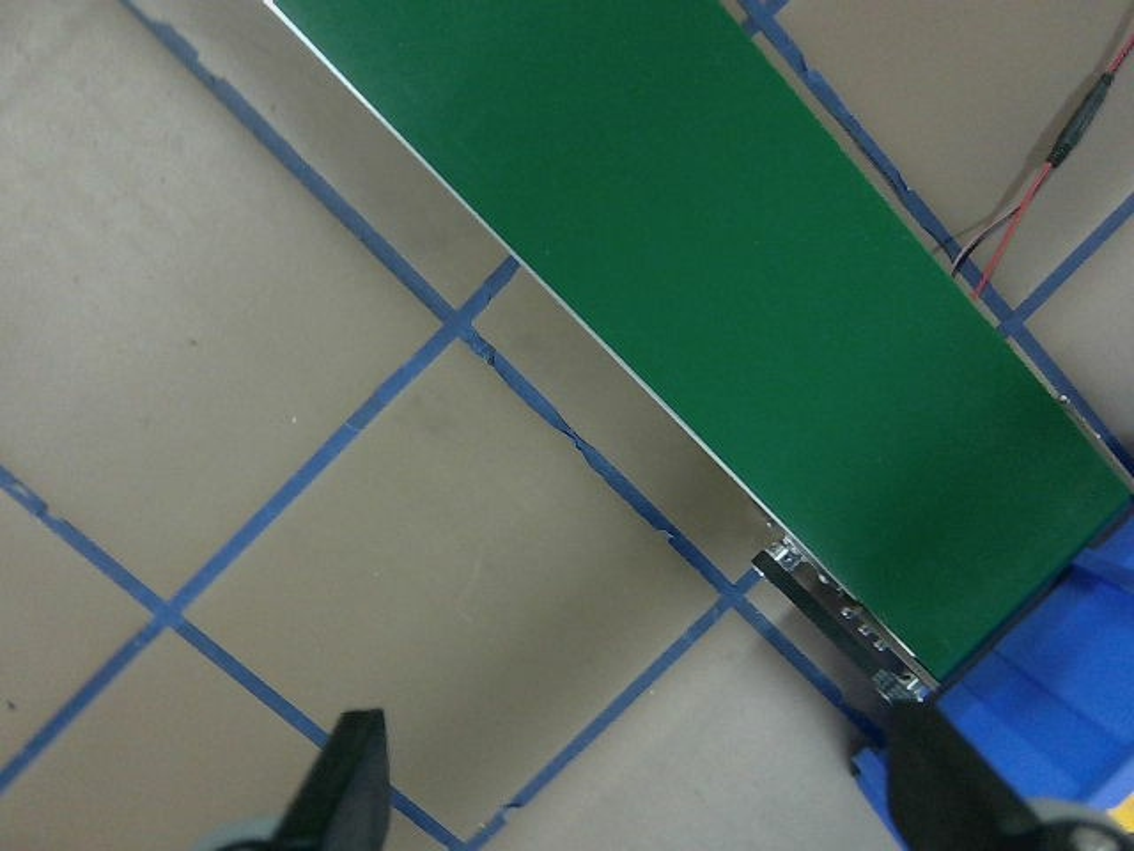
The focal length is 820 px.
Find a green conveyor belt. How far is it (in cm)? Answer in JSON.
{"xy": [631, 146], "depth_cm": 39.3}
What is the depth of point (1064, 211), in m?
0.491
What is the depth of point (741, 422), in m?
0.420
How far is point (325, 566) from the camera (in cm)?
49.1
